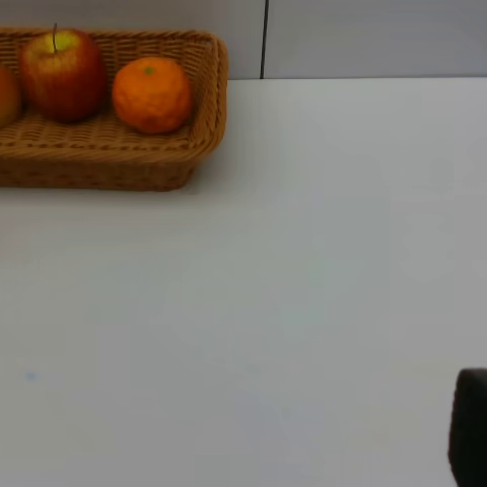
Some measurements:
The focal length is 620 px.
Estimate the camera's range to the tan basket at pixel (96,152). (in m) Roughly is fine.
0.50
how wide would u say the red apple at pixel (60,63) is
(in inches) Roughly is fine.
3
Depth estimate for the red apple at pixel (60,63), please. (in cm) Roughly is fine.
57
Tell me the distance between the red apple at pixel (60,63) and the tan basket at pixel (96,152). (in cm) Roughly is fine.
12
